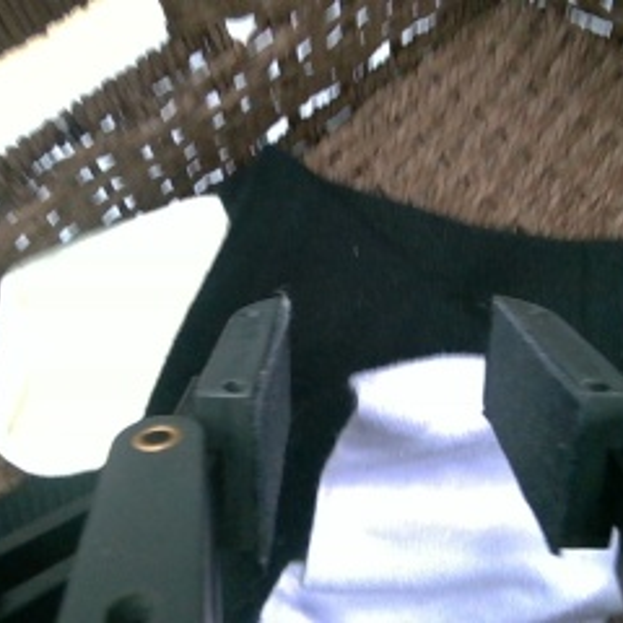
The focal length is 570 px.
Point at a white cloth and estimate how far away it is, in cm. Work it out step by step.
Position in the image: (94, 302)
Edge pixels: (20, 465), (130, 221)
Apparent size = sqrt((130 - 20)**2 + (465 - 221)**2) = 268 px
True size ~ 8.0 cm
Distance = focal length * true size / apparent size = 570 * 8.0 / 268 = 17.0 cm
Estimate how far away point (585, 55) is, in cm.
21.9
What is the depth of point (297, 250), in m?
0.150
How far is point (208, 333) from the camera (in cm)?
15.0
